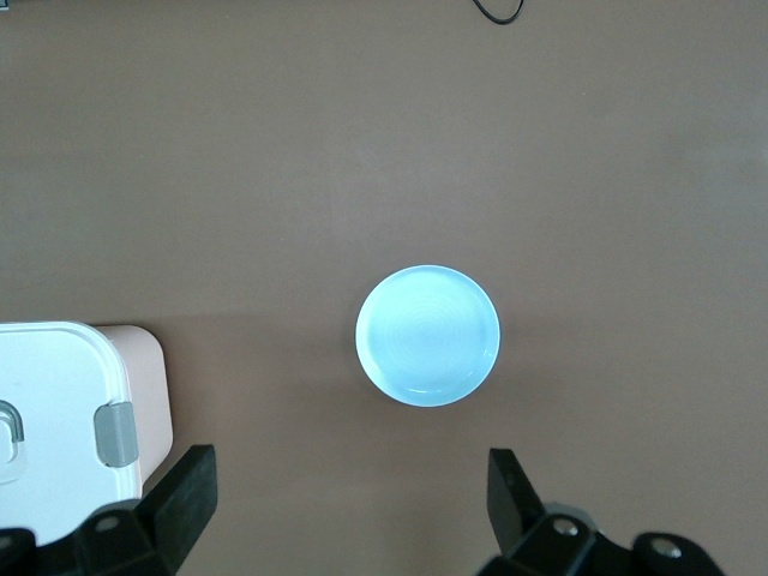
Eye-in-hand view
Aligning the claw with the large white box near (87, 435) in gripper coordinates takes 294 millimeters left and 124 millimeters down.
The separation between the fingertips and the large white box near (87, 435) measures 436 millimeters.
